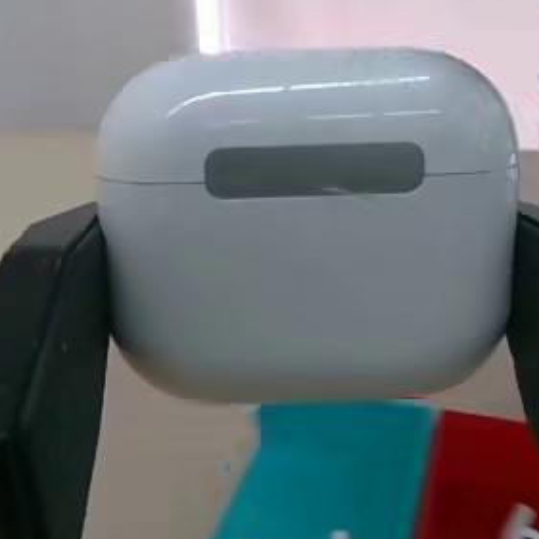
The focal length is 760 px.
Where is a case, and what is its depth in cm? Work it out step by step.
Pixel: (309, 227)
Edges: (103, 229), (515, 221)
Apparent span = √((515 − 103)² + (229 − 221)²) = 412 px
Physical span ≈ 4.8 cm
Depth = focal length × physical span / apparent span = 760 × 4.8 / 412 = 8.9 cm
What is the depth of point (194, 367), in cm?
9.0
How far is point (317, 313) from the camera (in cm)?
8.9
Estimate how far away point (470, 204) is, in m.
0.086
